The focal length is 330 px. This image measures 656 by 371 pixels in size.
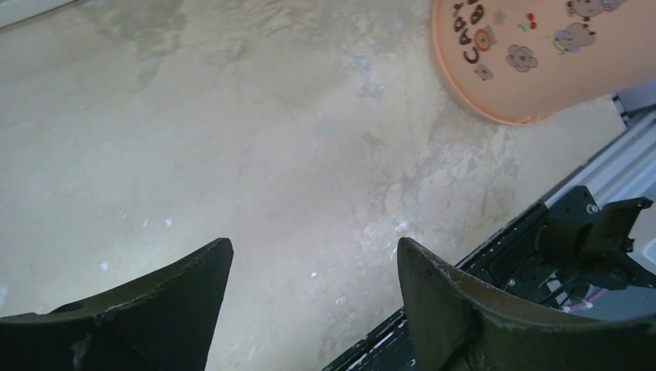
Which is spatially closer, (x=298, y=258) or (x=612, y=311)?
(x=298, y=258)

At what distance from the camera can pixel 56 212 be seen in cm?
31.8

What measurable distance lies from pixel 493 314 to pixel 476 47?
1.230ft

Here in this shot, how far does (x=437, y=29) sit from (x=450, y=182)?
19.2cm

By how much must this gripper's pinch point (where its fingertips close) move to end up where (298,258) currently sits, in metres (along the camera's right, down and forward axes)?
(-0.032, 0.055, 0.228)

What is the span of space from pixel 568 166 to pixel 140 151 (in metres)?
0.562

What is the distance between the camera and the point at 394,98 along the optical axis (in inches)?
16.35

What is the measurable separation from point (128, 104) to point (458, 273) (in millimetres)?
361

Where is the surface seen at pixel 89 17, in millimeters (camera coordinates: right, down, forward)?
(-245, -173, 332)

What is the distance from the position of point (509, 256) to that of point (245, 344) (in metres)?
0.346

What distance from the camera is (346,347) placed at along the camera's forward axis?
15.22 inches

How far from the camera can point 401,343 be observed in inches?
15.75

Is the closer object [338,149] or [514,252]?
[338,149]

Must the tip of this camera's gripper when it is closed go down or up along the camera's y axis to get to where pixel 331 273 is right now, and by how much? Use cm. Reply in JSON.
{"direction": "down", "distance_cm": 7.4}

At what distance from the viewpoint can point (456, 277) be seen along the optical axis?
96 millimetres

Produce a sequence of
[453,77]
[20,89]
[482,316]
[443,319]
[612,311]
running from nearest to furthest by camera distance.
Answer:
[482,316] < [443,319] < [20,89] < [453,77] < [612,311]

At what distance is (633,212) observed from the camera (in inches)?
12.79

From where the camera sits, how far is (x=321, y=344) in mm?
379

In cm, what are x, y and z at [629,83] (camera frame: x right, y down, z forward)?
(26.8, -9.6, 29.8)

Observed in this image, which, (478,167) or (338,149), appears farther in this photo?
(478,167)

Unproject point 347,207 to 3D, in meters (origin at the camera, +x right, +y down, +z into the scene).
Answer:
(0.018, 0.022, 0.394)

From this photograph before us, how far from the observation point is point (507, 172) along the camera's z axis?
45.5cm

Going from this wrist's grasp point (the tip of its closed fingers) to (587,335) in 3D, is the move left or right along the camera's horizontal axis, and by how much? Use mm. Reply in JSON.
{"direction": "right", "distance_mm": 41}

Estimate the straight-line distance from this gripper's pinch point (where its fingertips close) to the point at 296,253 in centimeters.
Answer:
23.5

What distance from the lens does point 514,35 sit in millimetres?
326

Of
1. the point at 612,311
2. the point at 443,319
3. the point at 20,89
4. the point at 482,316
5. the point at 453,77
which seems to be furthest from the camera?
the point at 612,311

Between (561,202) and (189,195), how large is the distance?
1.590 ft
